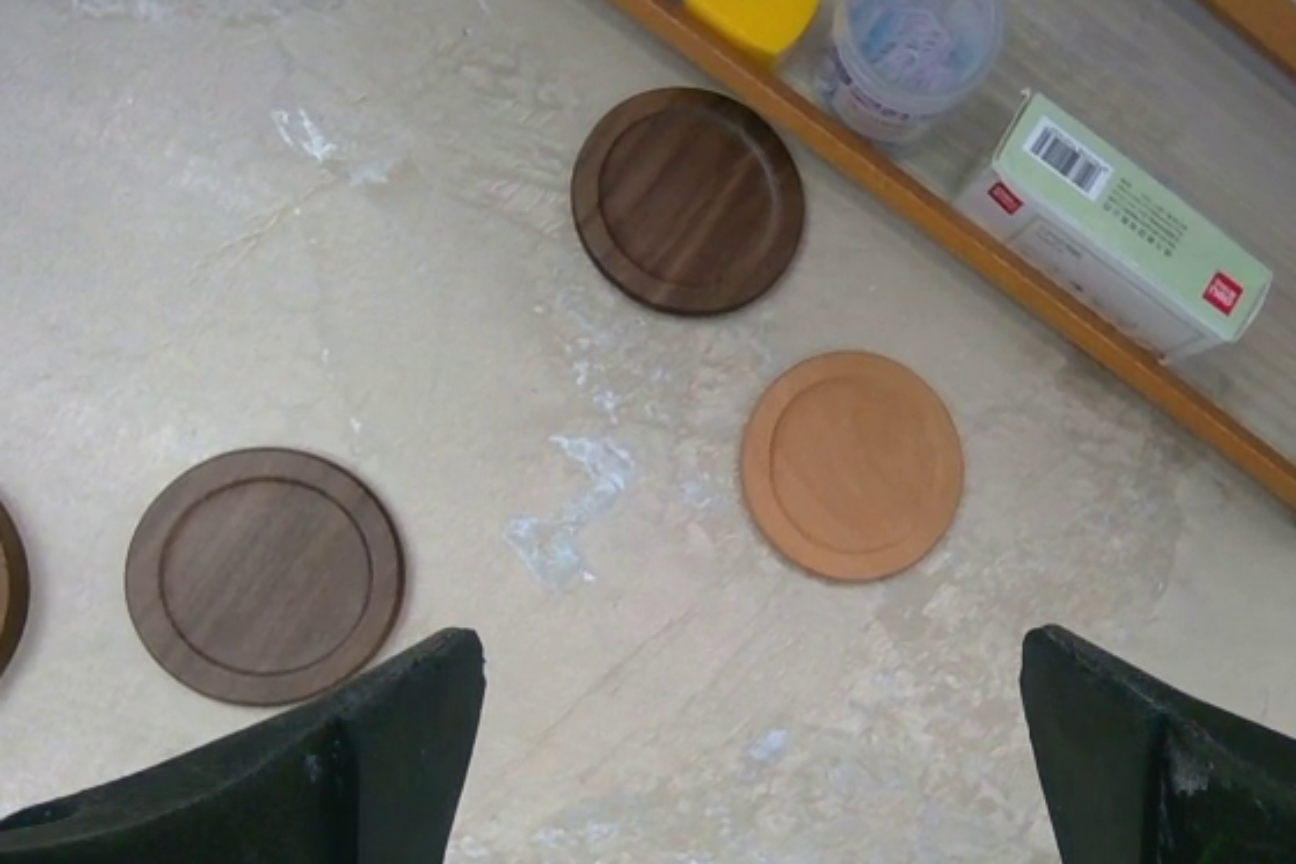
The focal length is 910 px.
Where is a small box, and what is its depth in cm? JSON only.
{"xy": [1058, 193], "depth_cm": 32.3}
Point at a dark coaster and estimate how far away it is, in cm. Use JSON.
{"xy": [687, 193], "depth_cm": 35.0}
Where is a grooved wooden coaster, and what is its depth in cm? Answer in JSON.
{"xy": [265, 570], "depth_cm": 31.5}
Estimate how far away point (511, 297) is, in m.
0.341
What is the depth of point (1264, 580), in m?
0.396
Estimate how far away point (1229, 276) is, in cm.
33.1
